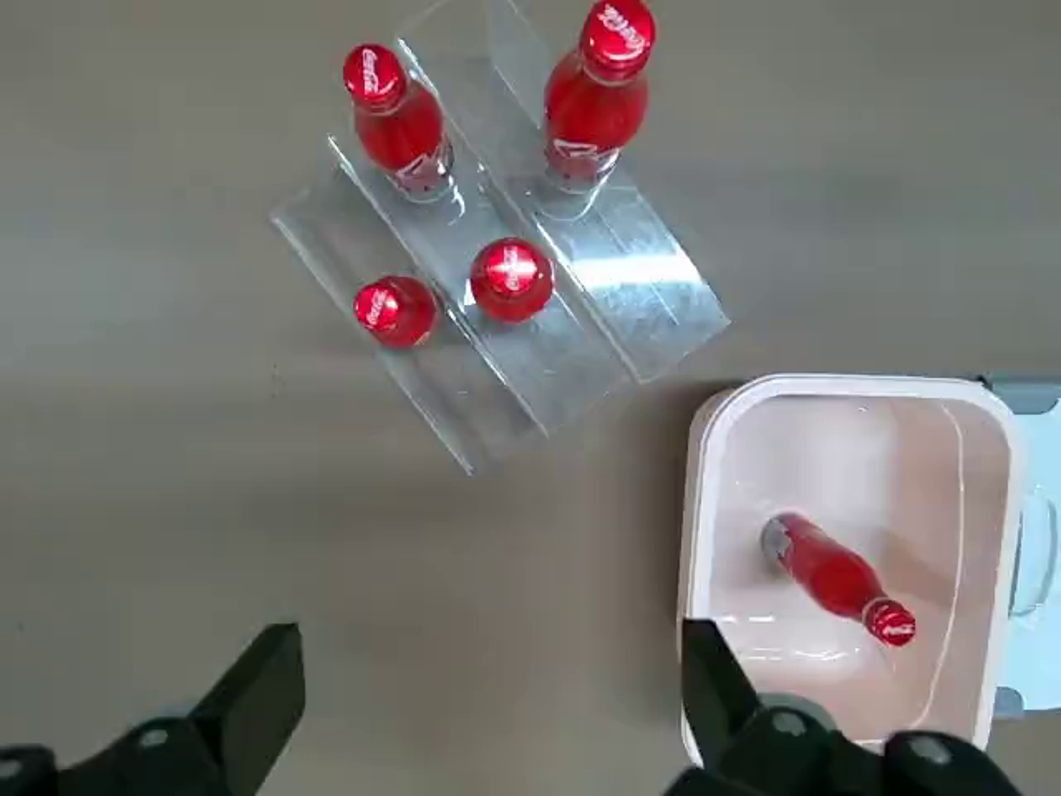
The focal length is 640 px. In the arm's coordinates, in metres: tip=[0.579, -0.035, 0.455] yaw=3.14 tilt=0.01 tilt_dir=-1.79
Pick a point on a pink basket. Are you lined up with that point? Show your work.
Pink basket: pixel (712, 498)
Where the gripper would land: (524, 409)
Error right in the picture ~ 0.136 m
Error up in the picture ~ -0.050 m
Picture right, in the arm's axes = (cos(yaw), sin(yaw)) = (cos(3.14), sin(3.14)) = (-1.000, 0.002)
Picture up, in the arm's axes = (-sin(yaw), cos(yaw)) = (-0.002, -1.000)
Move = error right * picture right + error up * picture up = 0.136 * (-1.000, 0.002) + (-0.050) * (-0.002, -1.000) = (-0.136, 0.050) m
Goal = tip + move = (0.579, -0.035) + (-0.136, 0.050) = (0.443, 0.015) m
Length of the move = sqrt((-0.136)**2 + 0.050**2) = 0.145 m
Lined up (within 0.02 m)? 0.145 >= 0.02, so no
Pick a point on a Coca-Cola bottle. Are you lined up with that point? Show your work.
Coca-Cola bottle: pixel (836, 577)
Where the gripper would land: (524, 409)
Error right in the picture ~ 0.241 m
Error up in the picture ~ -0.121 m
Picture right, in the arm's axes = (cos(yaw), sin(yaw)) = (cos(3.14), sin(3.14)) = (-1.000, 0.002)
Picture up, in the arm's axes = (-sin(yaw), cos(yaw)) = (-0.002, -1.000)
Move = error right * picture right + error up * picture up = 0.241 * (-1.000, 0.002) + (-0.121) * (-0.002, -1.000) = (-0.241, 0.121) m
Goal = tip + move = (0.579, -0.035) + (-0.241, 0.121) = (0.338, 0.086) m
Length of the move = sqrt((-0.241)**2 + 0.121**2) = 0.270 m
Lined up (within 0.02 m)? 0.270 >= 0.02, so no
